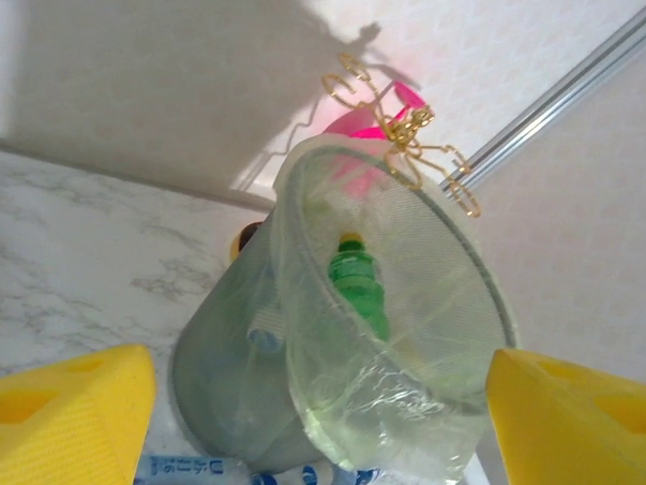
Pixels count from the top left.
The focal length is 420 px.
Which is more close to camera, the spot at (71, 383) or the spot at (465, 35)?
The spot at (71, 383)
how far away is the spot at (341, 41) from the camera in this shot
0.533 metres
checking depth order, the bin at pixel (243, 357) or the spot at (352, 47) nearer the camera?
The bin at pixel (243, 357)
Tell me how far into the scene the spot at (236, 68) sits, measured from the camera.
0.521 metres
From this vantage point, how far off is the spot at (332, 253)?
0.470 metres
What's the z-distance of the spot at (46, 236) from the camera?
0.466 metres
